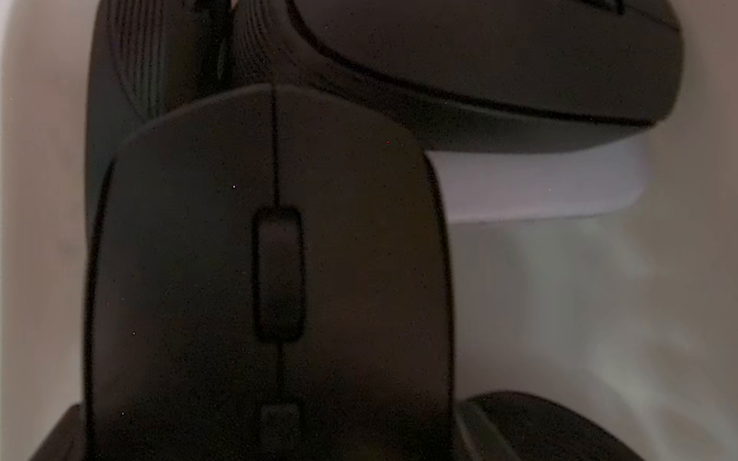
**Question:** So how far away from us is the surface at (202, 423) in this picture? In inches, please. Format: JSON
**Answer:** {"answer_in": 2.9}

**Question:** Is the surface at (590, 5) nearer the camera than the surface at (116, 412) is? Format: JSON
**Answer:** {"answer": false}

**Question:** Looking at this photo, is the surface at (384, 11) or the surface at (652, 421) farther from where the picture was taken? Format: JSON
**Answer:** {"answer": "surface at (652, 421)"}

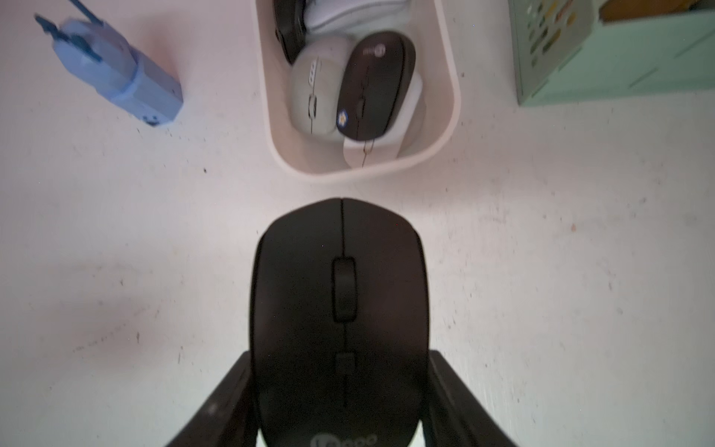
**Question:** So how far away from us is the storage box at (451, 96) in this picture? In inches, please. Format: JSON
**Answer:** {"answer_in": 8.0}

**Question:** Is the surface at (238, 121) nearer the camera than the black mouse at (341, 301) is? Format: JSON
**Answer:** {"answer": false}

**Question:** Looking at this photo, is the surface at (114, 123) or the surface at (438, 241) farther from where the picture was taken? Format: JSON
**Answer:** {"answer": "surface at (114, 123)"}

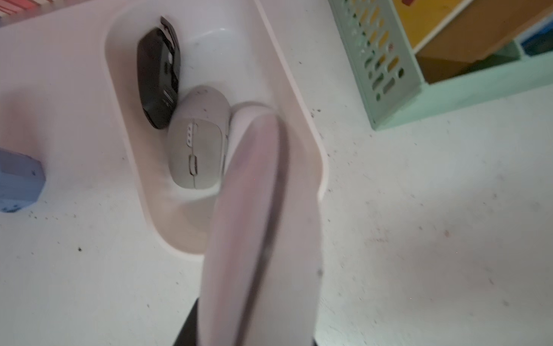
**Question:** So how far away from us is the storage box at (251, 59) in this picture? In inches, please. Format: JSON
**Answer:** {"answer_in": 11.7}

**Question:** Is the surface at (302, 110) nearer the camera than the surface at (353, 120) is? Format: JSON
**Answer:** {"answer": true}

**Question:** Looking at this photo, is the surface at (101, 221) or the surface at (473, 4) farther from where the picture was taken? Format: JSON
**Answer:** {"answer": "surface at (101, 221)"}

